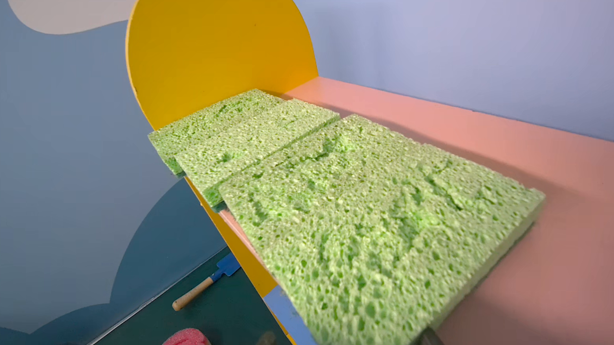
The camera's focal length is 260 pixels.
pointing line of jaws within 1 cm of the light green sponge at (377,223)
No.
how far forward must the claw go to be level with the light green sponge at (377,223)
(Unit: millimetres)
Roughly 40 mm.
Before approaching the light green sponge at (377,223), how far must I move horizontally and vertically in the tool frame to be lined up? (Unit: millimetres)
18 mm to the right and 22 mm up.
